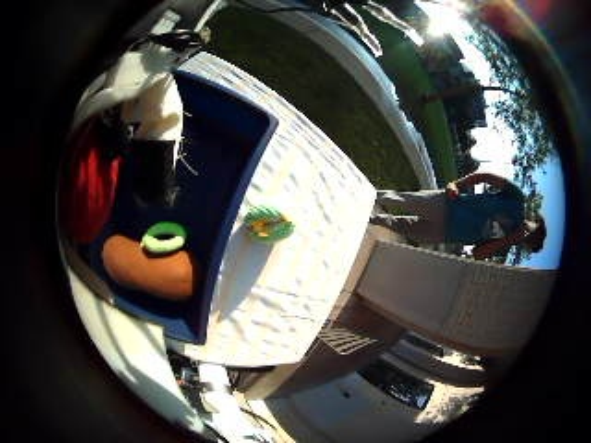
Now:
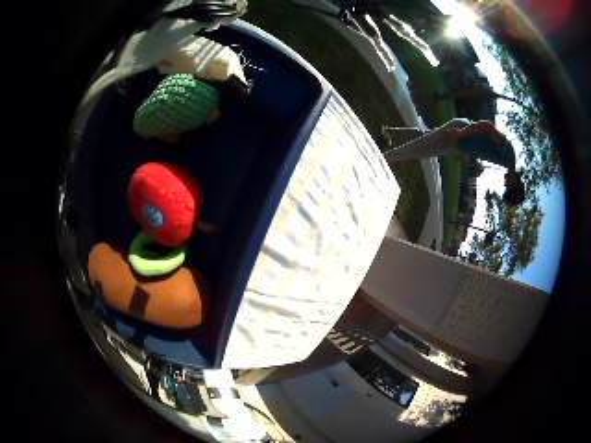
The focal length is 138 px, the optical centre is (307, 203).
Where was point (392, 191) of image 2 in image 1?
[365, 192]
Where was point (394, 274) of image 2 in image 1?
[393, 277]
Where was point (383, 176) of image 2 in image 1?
[353, 179]
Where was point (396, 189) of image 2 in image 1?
[370, 190]
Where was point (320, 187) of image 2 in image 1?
[290, 191]
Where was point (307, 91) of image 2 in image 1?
[260, 122]
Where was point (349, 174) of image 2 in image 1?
[317, 179]
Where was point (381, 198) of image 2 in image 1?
[353, 199]
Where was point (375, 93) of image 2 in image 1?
[359, 103]
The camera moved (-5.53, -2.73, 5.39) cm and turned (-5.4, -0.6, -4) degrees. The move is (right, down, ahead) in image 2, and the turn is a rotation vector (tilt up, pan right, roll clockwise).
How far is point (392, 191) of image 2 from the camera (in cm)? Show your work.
In image 1: (365, 192)
Lens distortion: too large to triangulate
Depth ≈ 39.6 cm
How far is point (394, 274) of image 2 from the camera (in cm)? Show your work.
In image 1: (393, 277)
Lens distortion: too large to triangulate
Depth ≈ 138.3 cm
